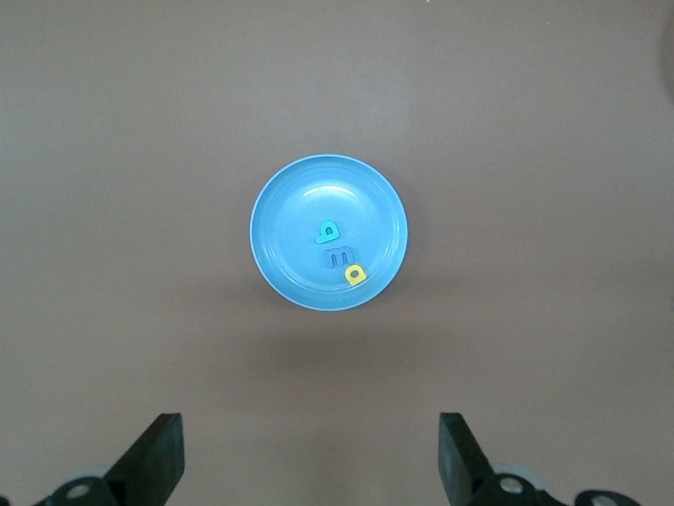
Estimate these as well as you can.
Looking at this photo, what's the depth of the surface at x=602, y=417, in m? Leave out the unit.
0.604
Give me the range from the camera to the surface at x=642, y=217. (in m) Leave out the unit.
0.561
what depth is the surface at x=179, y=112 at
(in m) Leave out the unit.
0.547
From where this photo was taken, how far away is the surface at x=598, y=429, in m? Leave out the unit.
0.606
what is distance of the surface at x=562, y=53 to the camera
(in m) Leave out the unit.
0.532
